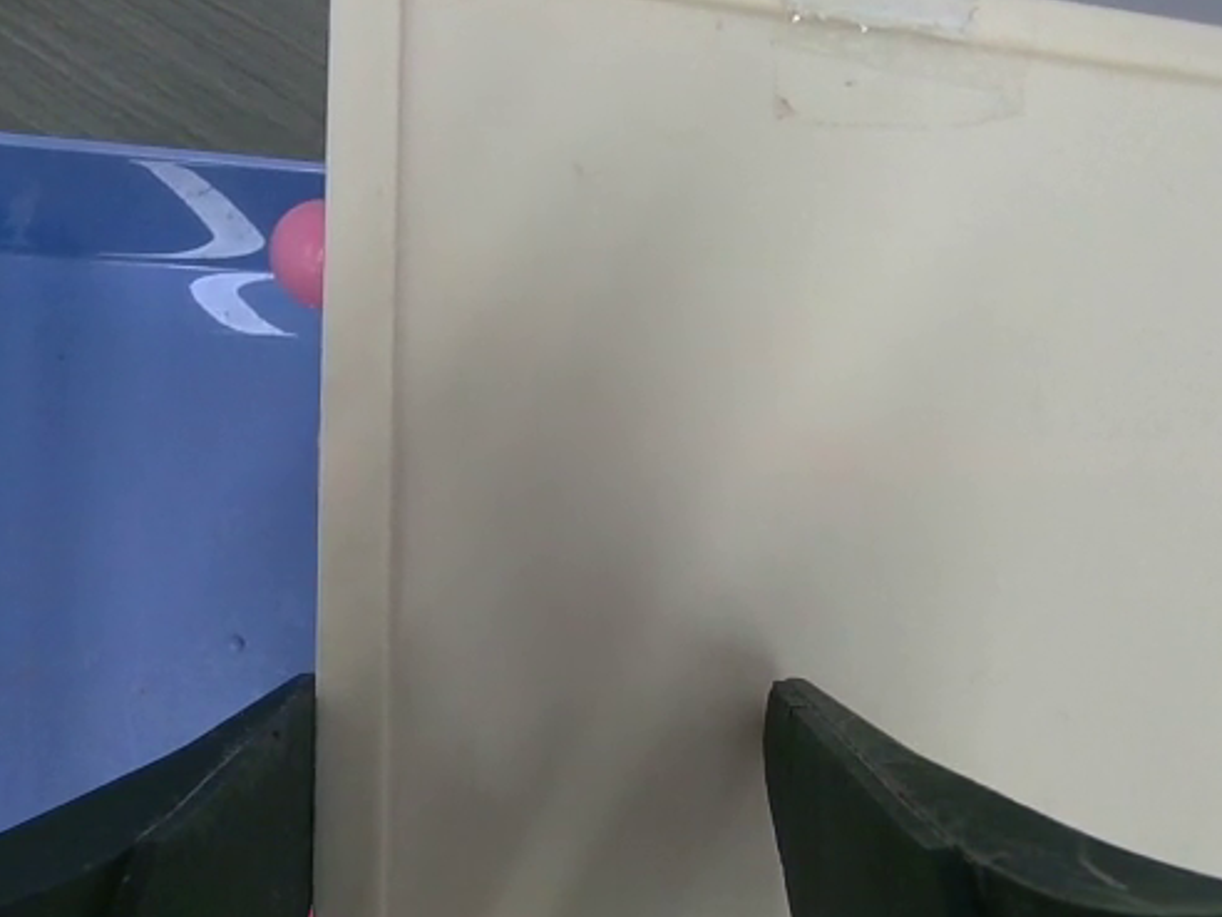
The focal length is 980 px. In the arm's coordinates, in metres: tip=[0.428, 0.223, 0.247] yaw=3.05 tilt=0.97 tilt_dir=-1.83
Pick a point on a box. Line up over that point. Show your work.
Box: at (48, 361)
Where the gripper would land: (548, 694)
Gap right in the picture ≈ -0.119 m
Gap up in the picture ≈ 0.096 m
Picture right, in the arm's axes = (cos(yaw), sin(yaw)) = (cos(3.05), sin(3.05)) = (-0.996, 0.091)
Picture up, in the arm's axes = (-sin(yaw), cos(yaw)) = (-0.091, -0.996)
Move = gap right × picture right + gap up × picture up = -0.119 × (-0.996, 0.091) + 0.096 × (-0.091, -0.996) = (0.110, -0.106) m
Goal = tip + move = (0.428, 0.223) + (0.110, -0.106) = (0.538, 0.117) m
Length of the move = √(0.110² + (-0.106)²) = 0.153 m
Lined up already (within 0.02 m)? 0.153 ≥ 0.02, so no
